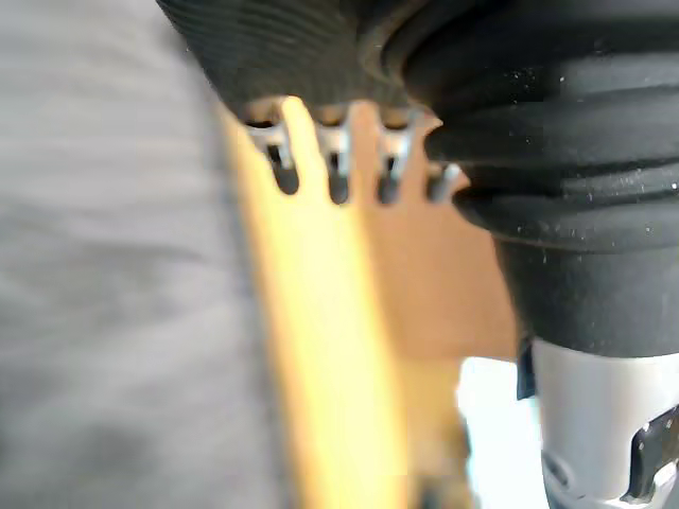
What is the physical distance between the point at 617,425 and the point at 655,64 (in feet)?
0.230

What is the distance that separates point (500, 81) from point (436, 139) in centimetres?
1.8

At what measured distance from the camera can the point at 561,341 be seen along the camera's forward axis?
0.071m

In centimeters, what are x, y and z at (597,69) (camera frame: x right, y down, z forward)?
(3.6, -2.9, 4.7)

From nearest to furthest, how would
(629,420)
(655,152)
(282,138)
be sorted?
(655,152) → (629,420) → (282,138)

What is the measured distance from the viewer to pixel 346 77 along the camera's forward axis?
99 mm

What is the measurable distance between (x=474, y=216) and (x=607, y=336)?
0.114ft

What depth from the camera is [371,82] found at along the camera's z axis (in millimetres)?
101

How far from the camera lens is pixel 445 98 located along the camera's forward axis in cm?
6.5

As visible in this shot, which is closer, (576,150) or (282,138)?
(576,150)

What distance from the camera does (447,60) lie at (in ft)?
0.199

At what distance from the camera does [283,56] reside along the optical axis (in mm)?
92

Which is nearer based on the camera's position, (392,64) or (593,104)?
(593,104)

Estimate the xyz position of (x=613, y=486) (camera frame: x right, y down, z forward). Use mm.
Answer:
(63, 53, 77)

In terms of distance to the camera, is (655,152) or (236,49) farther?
(236,49)

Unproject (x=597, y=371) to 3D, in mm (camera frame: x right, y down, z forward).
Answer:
(52, 22, 67)

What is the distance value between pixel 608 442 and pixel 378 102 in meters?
0.116

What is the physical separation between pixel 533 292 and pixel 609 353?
1.8cm

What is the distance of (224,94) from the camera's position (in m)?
0.125

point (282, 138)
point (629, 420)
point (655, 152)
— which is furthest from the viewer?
point (282, 138)

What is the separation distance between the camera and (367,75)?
0.096 m

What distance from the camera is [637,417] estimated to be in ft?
0.220
